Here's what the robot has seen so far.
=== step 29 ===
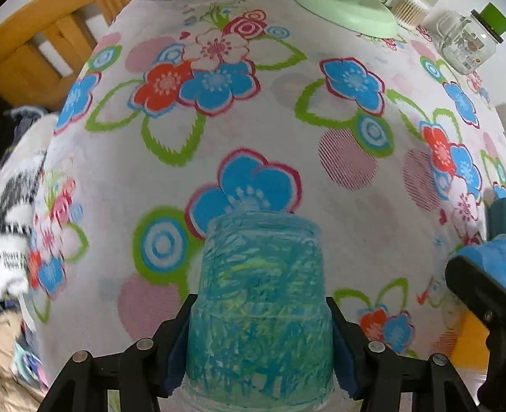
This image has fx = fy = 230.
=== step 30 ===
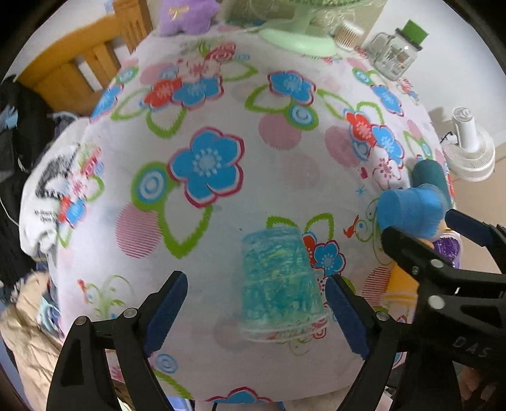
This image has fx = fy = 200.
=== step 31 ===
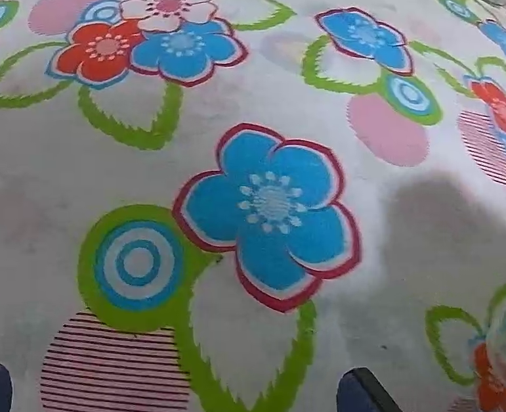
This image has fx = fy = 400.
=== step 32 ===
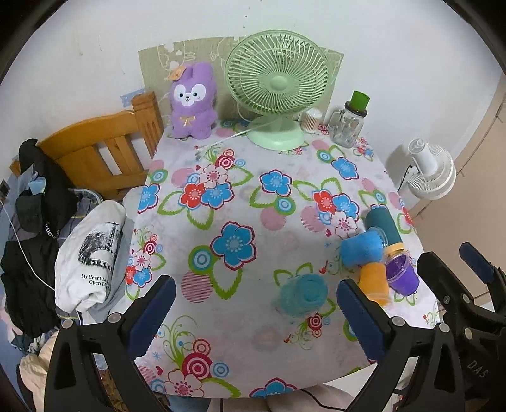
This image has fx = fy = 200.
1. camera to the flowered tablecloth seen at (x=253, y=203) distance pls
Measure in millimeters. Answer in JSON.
{"result_mm": 413}
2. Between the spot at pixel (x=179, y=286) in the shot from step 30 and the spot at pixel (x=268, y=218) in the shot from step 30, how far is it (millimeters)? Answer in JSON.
{"result_mm": 119}
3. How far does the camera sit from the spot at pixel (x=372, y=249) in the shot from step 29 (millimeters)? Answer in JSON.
{"result_mm": 167}
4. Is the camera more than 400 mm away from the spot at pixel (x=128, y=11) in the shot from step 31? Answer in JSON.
{"result": false}
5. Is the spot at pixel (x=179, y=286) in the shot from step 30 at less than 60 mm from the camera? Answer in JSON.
{"result": false}
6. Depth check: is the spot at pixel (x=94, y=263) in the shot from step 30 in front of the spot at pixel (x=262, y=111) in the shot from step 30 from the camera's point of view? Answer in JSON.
{"result": true}
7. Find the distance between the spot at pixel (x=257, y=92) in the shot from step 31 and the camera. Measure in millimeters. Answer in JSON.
{"result_mm": 226}
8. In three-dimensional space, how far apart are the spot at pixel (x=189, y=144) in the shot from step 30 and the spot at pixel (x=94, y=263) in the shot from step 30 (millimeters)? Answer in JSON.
{"result_mm": 183}
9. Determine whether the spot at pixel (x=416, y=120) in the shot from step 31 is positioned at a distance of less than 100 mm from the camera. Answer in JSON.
{"result": false}
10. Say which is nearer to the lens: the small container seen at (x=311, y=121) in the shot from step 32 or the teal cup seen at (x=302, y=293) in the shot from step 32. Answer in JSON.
{"result": "teal cup"}
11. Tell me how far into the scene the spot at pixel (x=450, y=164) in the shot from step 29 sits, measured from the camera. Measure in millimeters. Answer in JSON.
{"result_mm": 193}
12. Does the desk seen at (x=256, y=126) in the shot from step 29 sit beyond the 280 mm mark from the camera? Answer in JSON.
{"result": false}
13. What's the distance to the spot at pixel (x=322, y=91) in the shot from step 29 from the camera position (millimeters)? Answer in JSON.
{"result_mm": 197}
